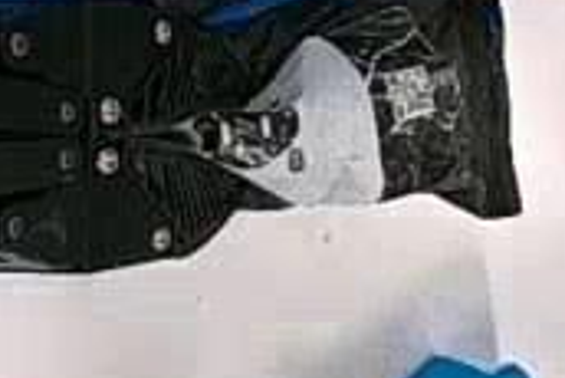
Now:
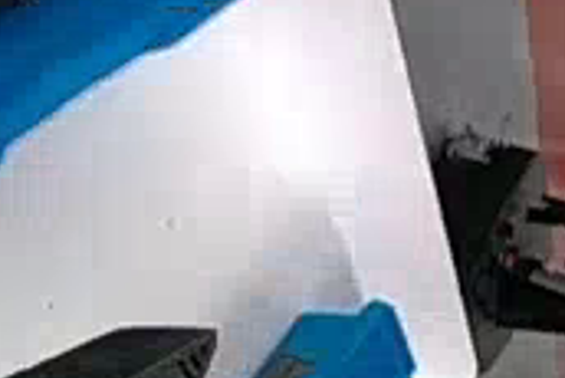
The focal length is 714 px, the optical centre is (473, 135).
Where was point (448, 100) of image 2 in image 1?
out of view
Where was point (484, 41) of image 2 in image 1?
out of view
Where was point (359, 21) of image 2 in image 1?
[557, 64]
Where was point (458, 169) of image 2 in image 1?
out of view
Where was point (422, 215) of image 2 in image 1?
out of view
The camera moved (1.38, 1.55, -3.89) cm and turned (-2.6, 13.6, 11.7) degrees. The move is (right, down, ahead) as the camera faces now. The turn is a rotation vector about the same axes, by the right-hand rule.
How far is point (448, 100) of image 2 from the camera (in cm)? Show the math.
In image 1: out of view, so can't triangulate
Estimated depth ≈ 241.3 cm
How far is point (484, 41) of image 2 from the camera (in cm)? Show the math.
In image 1: out of view, so can't triangulate
Estimated depth ≈ 259.4 cm
